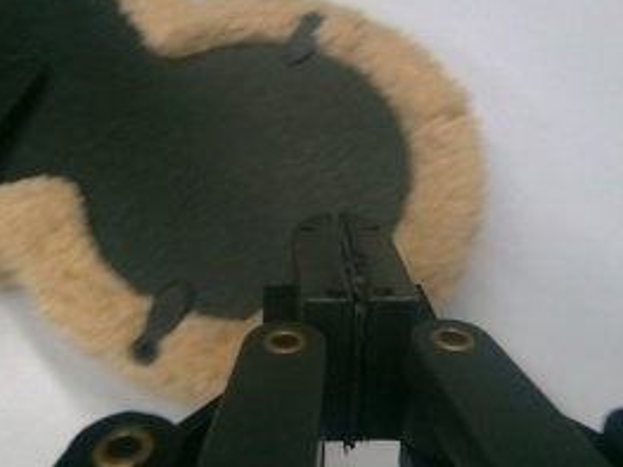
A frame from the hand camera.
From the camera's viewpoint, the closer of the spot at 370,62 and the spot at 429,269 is the spot at 429,269.
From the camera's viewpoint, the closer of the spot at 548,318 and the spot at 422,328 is the spot at 422,328.
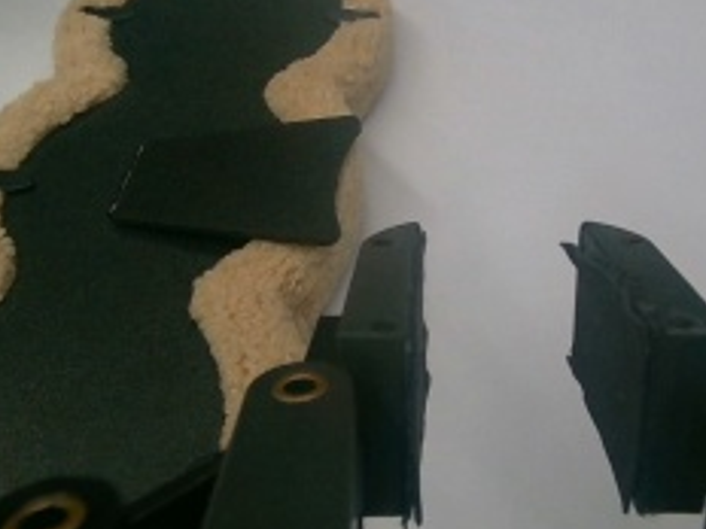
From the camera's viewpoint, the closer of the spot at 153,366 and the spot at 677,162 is the spot at 153,366.
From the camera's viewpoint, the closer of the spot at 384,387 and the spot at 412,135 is the spot at 384,387.
